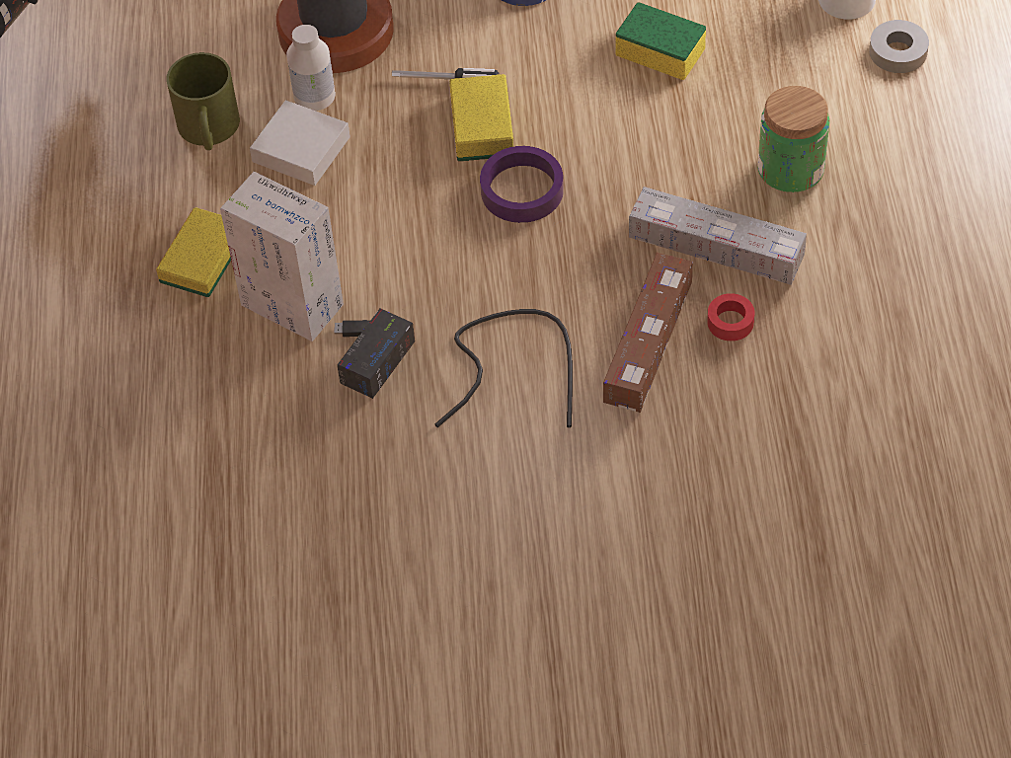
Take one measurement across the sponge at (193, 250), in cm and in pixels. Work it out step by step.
Real size ~ 7.1 cm
Opposite edges: (173, 239), (224, 269)
Size in the image = sqrt((224 - 173)**2 + (269 - 239)**2) = 59 px
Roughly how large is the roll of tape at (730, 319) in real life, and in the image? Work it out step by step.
Real size ~ 5.6 cm
Opposite edges: (730, 293), (730, 341)
Size in the image = 341 - 293 = 48 px
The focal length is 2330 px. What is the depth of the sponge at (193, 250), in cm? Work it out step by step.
Depth = focal length * real size / size in the image = 2330 * 7.1 / 59 = 280.4 cm
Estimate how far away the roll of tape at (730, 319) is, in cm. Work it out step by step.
Depth = focal length * real size / size in the image = 2330 * 5.6 / 48 = 271.8 cm
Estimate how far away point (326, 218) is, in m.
2.48
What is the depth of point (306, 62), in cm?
271.9
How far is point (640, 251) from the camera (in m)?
2.64
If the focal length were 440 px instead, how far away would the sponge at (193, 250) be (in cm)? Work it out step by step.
Depth = focal length * real size / size in the image = 440 * 7.1 / 59 = 52.9 cm
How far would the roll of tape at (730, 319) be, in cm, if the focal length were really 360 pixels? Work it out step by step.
Depth = focal length * real size / size in the image = 360 * 5.6 / 48 = 42.0 cm
